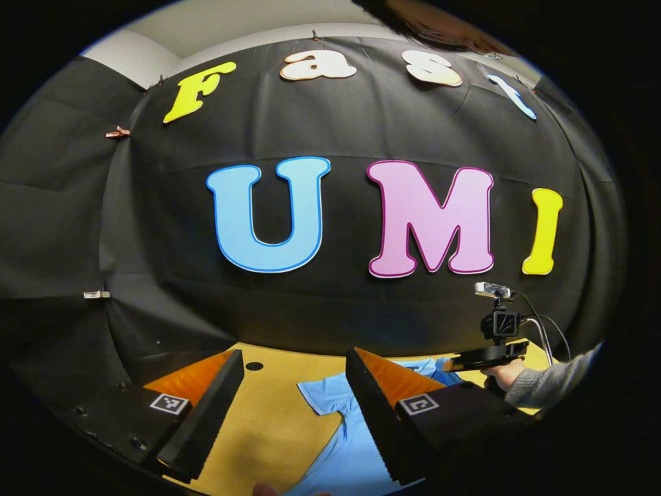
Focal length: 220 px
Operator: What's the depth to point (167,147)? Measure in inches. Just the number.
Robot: 20.0
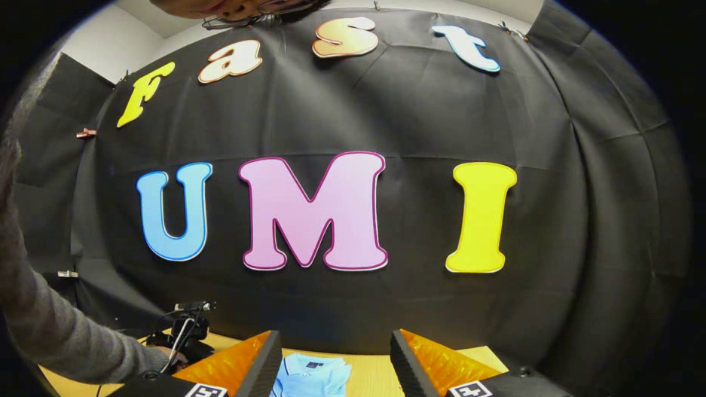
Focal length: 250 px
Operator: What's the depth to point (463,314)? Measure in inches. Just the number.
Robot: 20.7
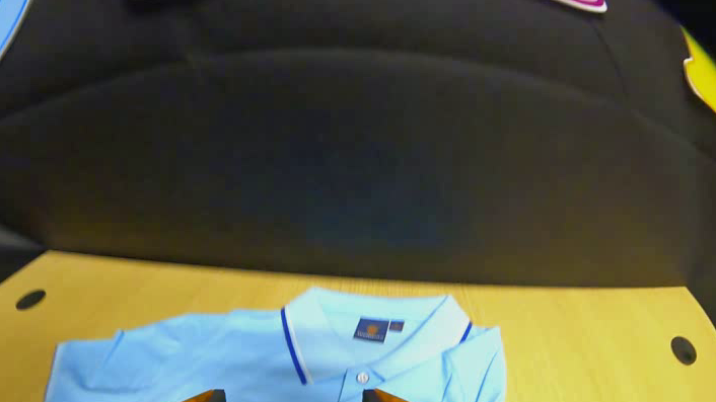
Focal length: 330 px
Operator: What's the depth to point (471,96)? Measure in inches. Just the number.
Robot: 8.3
